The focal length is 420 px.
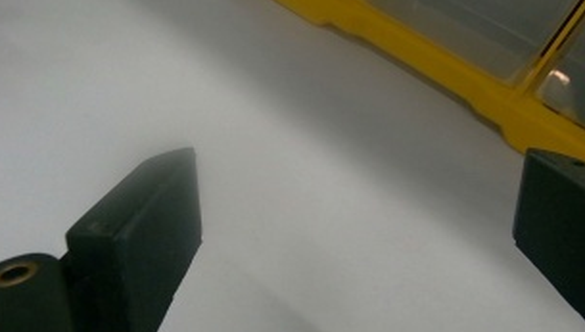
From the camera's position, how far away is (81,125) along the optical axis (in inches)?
7.55

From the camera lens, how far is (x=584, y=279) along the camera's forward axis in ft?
0.25

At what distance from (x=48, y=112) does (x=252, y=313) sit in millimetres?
130

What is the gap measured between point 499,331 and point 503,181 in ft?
0.27

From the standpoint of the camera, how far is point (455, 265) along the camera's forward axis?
17.5cm

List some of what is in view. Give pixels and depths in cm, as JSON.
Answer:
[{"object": "worktop", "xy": [56, 96], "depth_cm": 20.0}]

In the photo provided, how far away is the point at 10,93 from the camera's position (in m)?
0.20

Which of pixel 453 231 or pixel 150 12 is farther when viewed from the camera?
pixel 150 12

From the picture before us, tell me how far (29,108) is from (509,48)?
9.28 inches

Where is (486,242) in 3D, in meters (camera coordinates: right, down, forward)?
(0.088, 0.035, 0.186)

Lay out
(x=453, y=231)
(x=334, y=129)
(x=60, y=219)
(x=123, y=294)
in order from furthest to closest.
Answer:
1. (x=334, y=129)
2. (x=453, y=231)
3. (x=60, y=219)
4. (x=123, y=294)

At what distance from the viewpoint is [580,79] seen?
0.20 meters

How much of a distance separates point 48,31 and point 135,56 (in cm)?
4.8

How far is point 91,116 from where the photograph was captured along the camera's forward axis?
0.645ft

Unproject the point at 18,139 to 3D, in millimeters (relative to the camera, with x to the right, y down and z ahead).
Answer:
(-116, -11, 182)

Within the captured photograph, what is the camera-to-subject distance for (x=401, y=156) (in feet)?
0.69

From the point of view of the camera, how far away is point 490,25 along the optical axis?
209 millimetres

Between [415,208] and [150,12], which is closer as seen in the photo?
[415,208]
